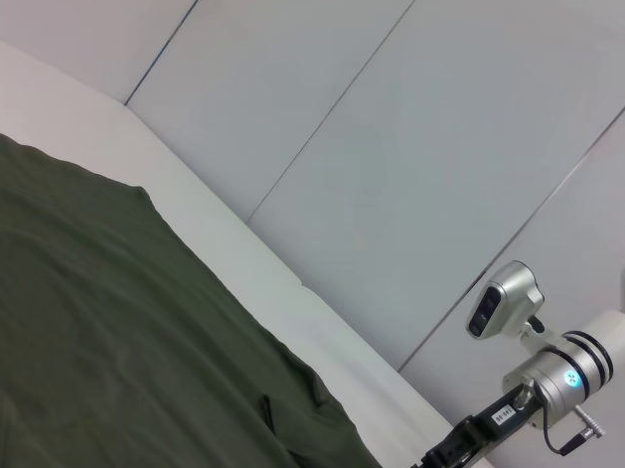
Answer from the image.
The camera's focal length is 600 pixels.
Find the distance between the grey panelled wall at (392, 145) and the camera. approx. 97.9cm
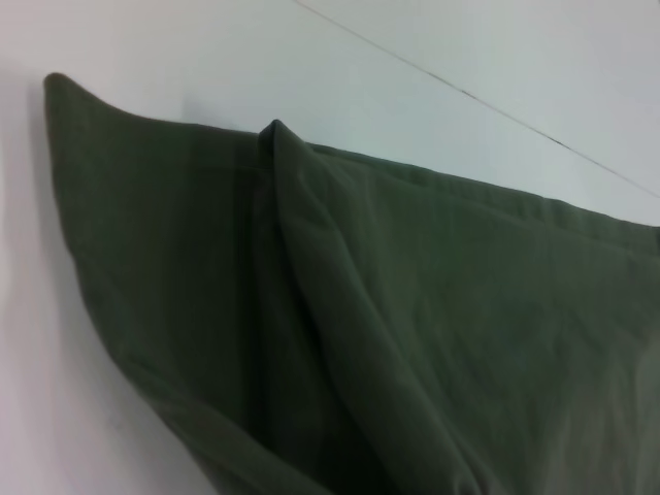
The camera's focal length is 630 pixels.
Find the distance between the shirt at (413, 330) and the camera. approx. 29.6cm
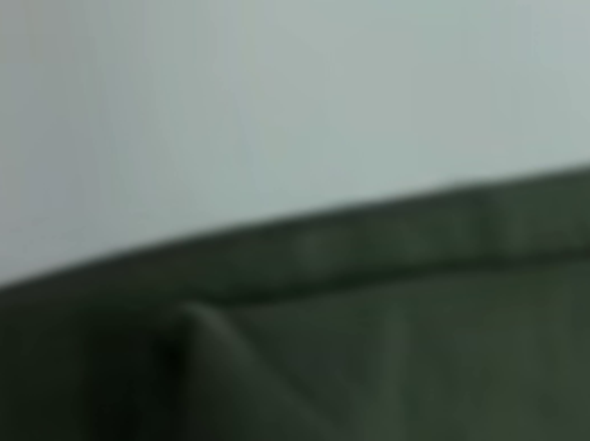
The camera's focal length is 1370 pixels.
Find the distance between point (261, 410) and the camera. approx. 24.0cm
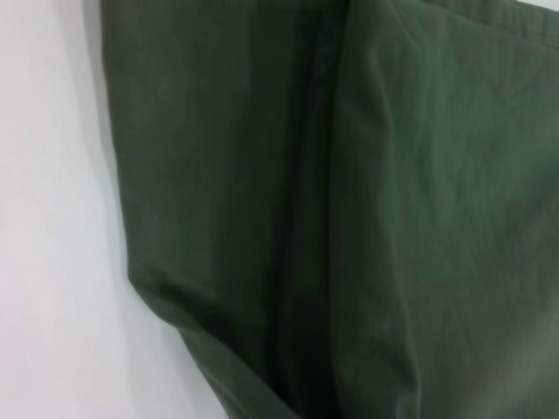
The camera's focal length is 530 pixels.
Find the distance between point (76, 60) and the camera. approx. 15.1cm
